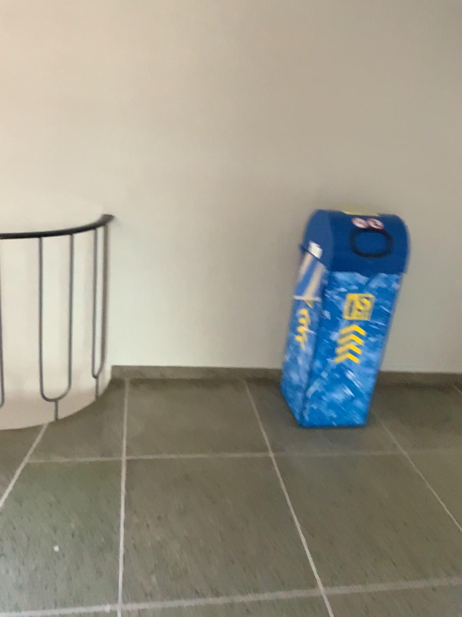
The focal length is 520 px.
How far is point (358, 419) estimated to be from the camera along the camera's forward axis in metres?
2.65

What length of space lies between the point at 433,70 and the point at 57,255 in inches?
82.6

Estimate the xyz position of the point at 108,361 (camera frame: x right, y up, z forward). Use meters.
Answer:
(-0.67, -0.33, 2.85)

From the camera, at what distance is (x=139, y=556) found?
5.90ft

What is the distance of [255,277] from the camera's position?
2822mm

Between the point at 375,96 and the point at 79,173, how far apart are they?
1504 millimetres

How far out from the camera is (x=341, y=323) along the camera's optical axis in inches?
96.7

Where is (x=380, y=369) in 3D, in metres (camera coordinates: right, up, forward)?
(0.93, -0.41, 3.19)

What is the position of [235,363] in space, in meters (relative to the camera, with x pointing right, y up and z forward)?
(0.03, -0.36, 2.99)

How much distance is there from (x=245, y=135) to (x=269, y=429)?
1.47 m

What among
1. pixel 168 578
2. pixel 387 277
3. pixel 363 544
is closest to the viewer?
pixel 168 578

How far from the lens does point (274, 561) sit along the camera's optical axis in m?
1.84

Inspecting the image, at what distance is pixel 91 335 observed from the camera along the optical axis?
2787 mm

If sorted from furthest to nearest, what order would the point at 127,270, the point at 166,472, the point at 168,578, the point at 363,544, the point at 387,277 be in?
the point at 127,270 > the point at 387,277 > the point at 166,472 > the point at 363,544 > the point at 168,578

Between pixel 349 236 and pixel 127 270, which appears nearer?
pixel 349 236

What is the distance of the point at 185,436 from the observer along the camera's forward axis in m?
2.47

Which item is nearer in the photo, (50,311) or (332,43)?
(332,43)

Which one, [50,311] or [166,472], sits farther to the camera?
[50,311]

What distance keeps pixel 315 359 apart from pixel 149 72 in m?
1.54

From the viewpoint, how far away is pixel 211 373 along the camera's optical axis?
2.98 meters

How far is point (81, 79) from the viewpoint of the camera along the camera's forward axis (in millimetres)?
2326

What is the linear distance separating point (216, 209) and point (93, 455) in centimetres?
132

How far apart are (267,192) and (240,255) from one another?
1.17 feet
